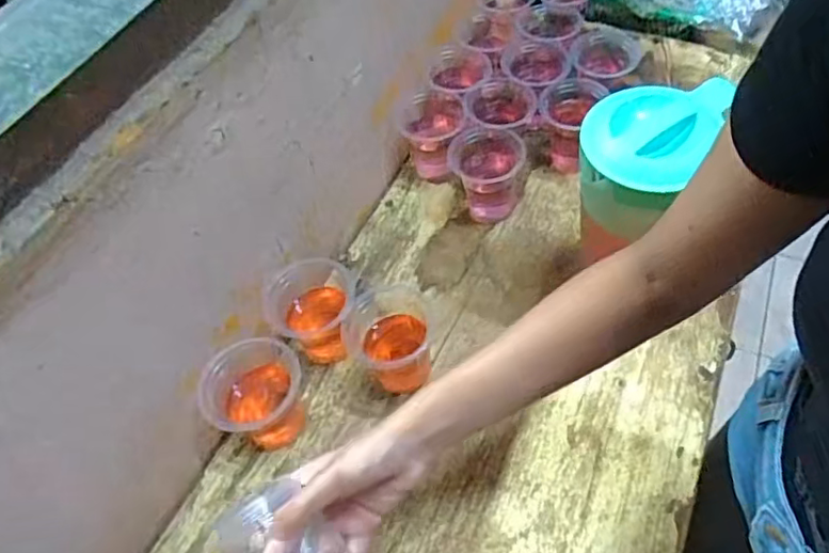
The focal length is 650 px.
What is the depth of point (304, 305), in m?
0.63
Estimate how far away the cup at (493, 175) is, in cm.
77.8
